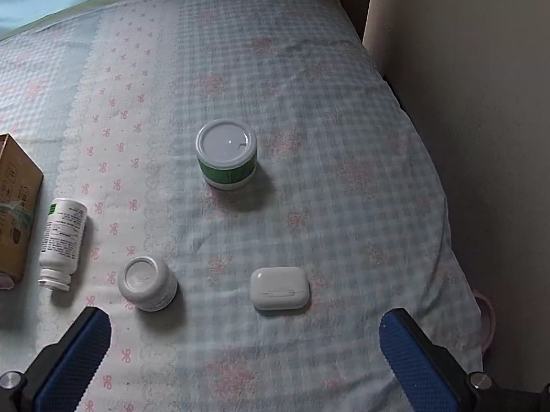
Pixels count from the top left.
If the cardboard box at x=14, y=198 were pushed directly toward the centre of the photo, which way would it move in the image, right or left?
right
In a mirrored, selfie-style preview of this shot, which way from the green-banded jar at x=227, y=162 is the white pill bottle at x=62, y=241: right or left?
right
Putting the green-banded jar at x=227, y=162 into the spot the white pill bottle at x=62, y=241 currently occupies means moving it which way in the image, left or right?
left
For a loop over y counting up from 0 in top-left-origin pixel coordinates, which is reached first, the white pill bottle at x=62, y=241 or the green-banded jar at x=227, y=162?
the green-banded jar
